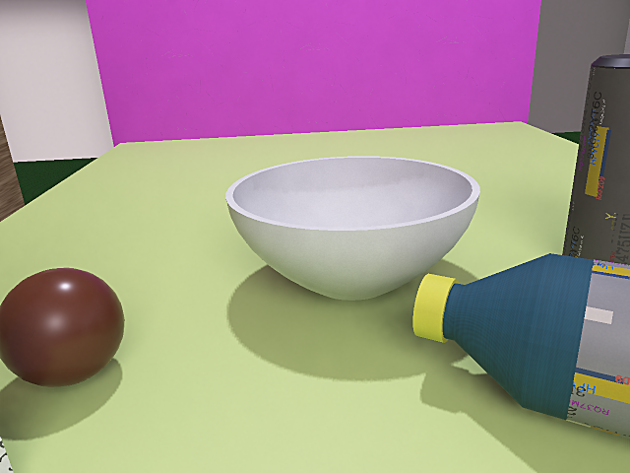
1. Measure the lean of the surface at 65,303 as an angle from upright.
46°
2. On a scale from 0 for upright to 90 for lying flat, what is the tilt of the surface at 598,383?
7°
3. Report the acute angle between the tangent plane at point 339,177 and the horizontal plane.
72°
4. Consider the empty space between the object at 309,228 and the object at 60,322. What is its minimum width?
73 millimeters
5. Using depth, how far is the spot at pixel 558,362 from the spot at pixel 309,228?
123 millimeters
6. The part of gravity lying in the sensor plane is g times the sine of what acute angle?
68°
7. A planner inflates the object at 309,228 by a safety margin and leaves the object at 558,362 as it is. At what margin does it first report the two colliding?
18 millimeters
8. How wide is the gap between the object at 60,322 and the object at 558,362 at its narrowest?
140 millimeters
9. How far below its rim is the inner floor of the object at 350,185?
64 millimeters
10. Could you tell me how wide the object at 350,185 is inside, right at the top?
145 millimeters
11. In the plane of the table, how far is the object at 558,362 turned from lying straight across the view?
30°
